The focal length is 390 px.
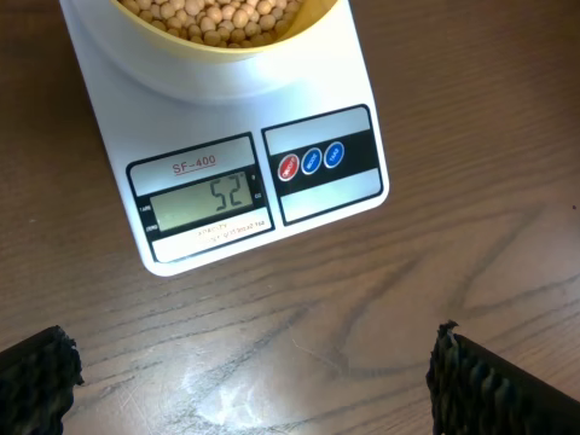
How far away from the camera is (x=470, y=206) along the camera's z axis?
0.287 m

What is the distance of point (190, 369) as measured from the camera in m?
0.221

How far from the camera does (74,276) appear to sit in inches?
7.85

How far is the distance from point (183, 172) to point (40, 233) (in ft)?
0.268

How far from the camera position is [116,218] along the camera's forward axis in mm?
206

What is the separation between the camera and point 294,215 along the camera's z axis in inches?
8.82

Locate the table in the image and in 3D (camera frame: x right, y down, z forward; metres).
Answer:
(496,278), at (0.148, 0.044, 0.296)

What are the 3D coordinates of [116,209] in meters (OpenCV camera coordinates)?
(-0.095, -0.004, 0.206)

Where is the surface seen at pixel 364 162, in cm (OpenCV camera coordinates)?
(4.3, -3.2, 23.7)

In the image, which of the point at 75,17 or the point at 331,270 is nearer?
the point at 75,17

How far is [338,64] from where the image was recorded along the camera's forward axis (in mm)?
226

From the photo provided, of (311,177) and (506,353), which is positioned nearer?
(311,177)

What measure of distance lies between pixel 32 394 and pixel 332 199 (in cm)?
18.0

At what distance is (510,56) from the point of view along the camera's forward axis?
299 millimetres

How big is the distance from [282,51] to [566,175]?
256 millimetres

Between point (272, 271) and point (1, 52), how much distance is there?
186 mm

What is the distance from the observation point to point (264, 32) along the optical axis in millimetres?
182

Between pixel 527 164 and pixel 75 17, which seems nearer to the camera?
pixel 75 17
